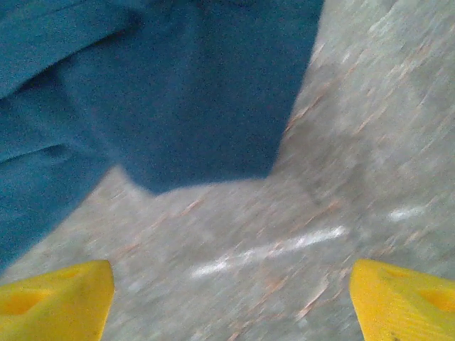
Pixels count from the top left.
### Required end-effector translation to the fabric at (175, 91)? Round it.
Should be 1 inch left, 2 inches up and 3 inches forward.

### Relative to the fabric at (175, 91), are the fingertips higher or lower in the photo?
In the photo, the fingertips appear lower than the fabric at (175, 91).

